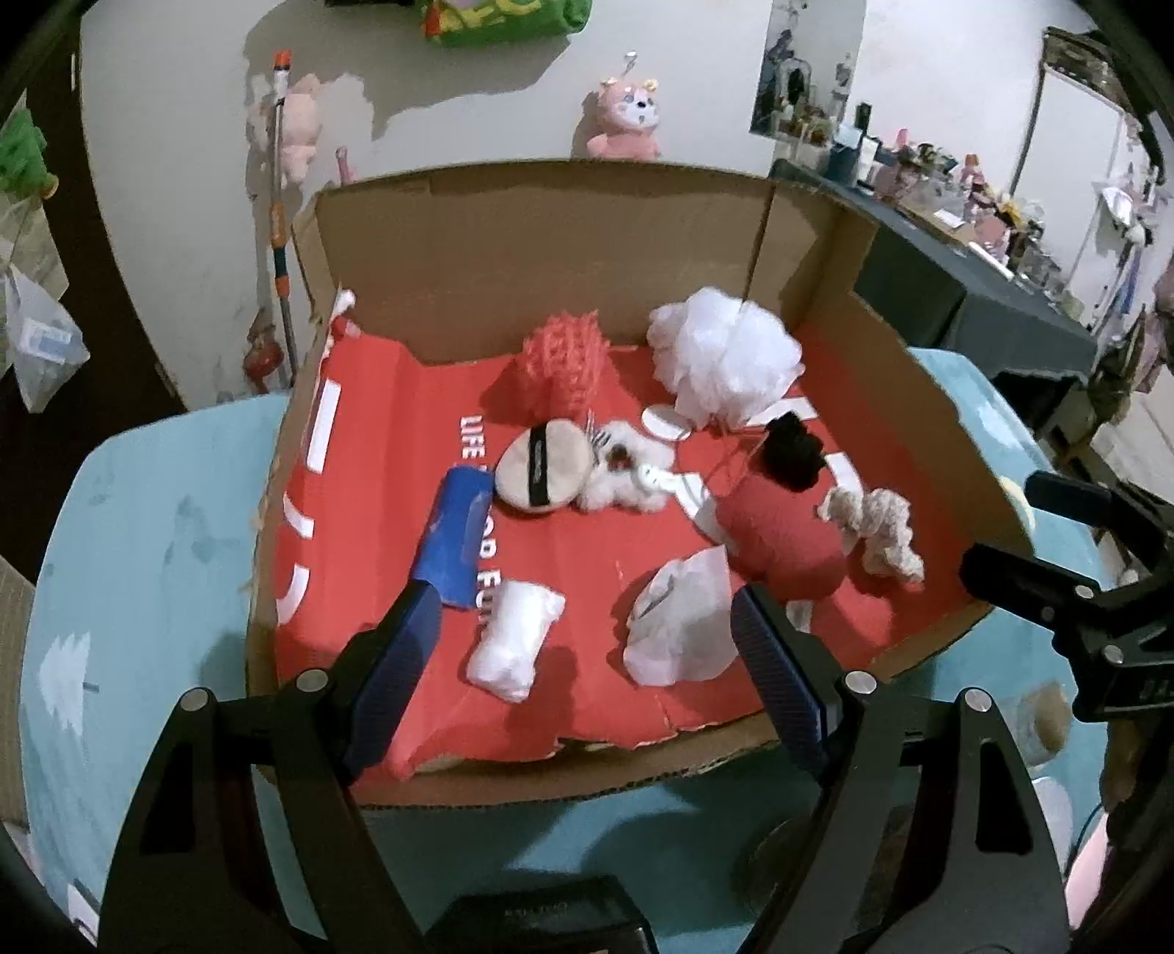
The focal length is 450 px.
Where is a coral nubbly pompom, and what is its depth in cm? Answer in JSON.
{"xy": [560, 362], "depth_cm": 22.2}
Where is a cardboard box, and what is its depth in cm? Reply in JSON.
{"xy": [458, 260], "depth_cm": 24.1}
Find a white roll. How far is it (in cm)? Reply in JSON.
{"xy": [523, 614], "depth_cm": 17.4}
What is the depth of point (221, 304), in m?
0.883
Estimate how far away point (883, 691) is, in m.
0.063
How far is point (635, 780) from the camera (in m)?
0.121
